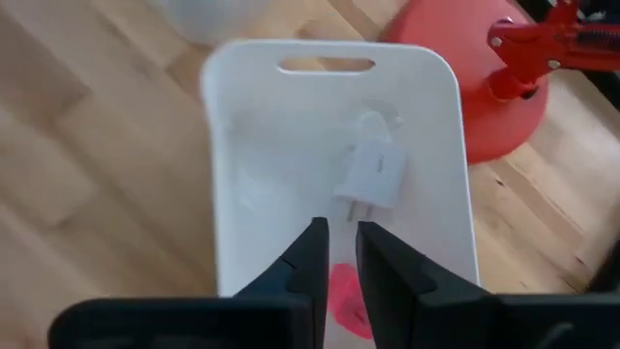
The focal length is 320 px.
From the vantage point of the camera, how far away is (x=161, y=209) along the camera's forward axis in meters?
0.21

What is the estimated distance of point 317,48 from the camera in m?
0.17

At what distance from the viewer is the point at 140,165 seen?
21.4 centimetres

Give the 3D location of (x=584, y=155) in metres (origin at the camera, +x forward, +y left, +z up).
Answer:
(0.297, -0.259, 0.020)

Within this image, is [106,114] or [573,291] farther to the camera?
[573,291]

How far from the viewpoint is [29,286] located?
0.19 metres

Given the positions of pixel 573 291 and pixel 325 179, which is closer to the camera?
pixel 325 179

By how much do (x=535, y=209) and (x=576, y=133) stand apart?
0.09 metres

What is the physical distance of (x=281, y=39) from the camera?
0.24m

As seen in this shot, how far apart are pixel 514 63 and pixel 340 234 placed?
16.8 cm

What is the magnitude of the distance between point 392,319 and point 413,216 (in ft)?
0.52

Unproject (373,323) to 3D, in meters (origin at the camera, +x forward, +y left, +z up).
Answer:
(0.083, -0.016, -0.039)

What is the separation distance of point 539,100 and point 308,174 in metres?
0.20

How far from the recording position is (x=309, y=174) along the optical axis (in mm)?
232

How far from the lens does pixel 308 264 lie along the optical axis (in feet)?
0.23

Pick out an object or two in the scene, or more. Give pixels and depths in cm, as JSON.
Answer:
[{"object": "small white square plug", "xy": [373, 174], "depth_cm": 22.2}]

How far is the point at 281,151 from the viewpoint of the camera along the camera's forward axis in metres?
0.23

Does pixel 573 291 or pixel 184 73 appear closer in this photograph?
pixel 184 73
